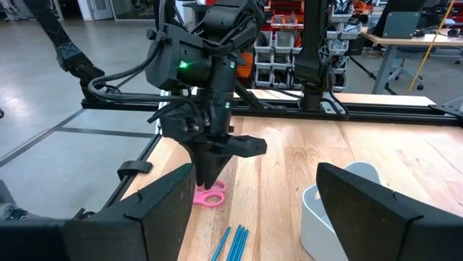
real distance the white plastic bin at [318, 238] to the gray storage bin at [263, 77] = 211 cm
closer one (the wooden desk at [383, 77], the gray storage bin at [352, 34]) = The gray storage bin
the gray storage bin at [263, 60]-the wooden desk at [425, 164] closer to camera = The wooden desk
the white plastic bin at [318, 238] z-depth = 27 cm
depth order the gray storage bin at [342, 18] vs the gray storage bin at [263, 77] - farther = The gray storage bin at [263, 77]
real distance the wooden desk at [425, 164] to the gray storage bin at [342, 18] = 176 cm
